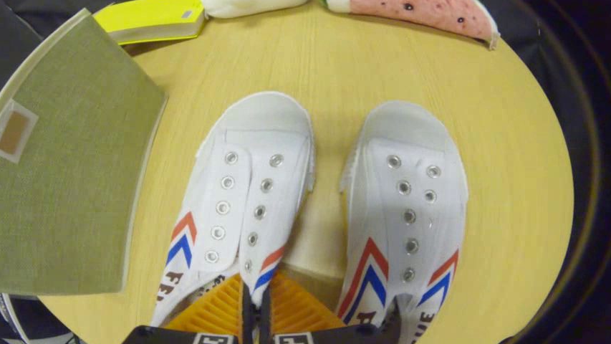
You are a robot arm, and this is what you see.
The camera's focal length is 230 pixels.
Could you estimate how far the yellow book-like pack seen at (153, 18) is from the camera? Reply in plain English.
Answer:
Depth: 22.7 cm.
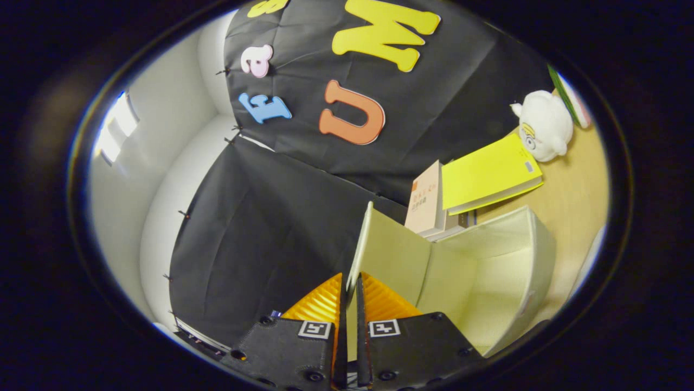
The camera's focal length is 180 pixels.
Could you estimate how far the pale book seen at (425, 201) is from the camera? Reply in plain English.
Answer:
Depth: 52.0 cm.
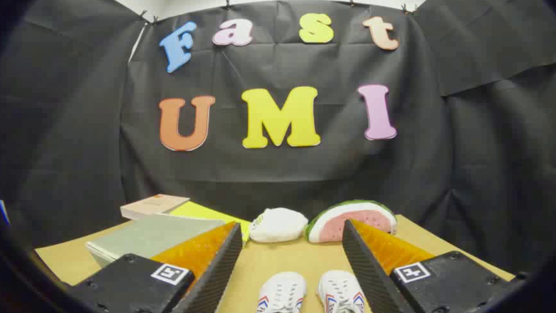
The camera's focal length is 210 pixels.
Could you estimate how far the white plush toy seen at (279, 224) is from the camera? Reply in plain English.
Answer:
Depth: 58.3 cm.
